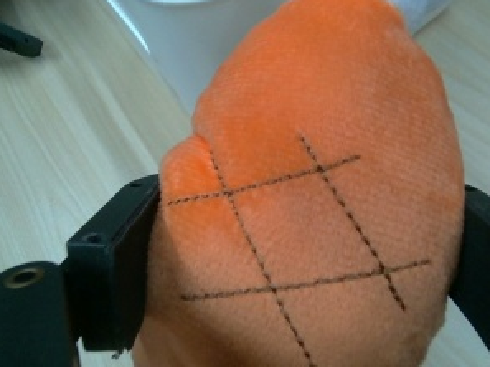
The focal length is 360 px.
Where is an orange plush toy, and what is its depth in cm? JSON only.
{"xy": [306, 247], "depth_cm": 6.2}
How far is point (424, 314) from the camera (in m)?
0.066
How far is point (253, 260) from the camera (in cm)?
6.3
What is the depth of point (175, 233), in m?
0.070
